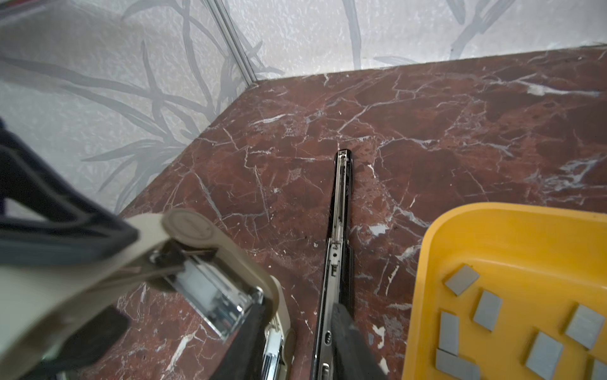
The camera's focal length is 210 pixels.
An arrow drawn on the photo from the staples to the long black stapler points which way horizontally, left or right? left
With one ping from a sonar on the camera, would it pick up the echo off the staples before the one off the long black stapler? yes
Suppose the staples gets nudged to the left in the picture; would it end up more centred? yes
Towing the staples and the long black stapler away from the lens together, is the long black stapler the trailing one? no
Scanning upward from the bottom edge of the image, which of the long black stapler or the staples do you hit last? the long black stapler
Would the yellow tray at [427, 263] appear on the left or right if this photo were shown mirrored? left
